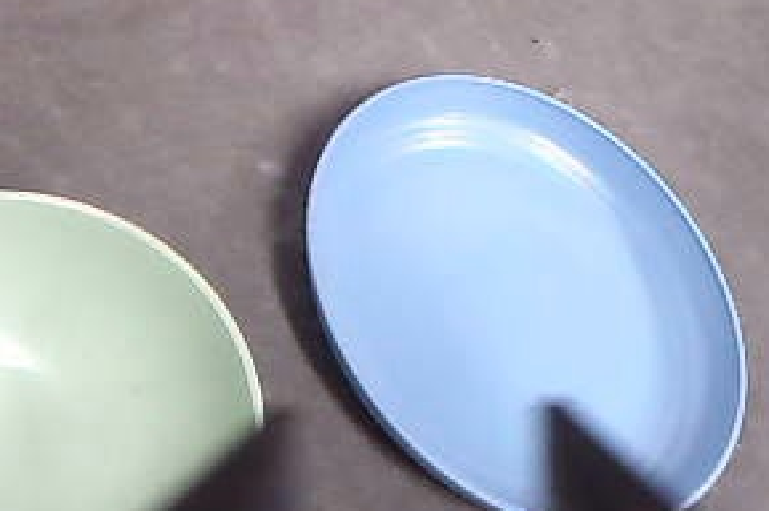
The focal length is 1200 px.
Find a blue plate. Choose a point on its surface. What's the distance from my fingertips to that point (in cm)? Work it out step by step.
Where the fingertips would meet: pixel (431, 437), depth ≈ 12.3 cm
Blue plate: pixel (504, 264), depth ≈ 49.8 cm
Ahead = object depth - fingertip depth = 49.8 - 12.3 = 37.5 cm
Right of the fingertips ≈ 3.3 cm
Down from the fingertips ≈ 1.9 cm
Distance = √(ahead² + right² + down²) = √(37.5² + 3.3² + 1.9²) = 37.7 cm
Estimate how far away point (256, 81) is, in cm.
50.2
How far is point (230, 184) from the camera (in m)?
0.465
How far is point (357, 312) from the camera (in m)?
0.446
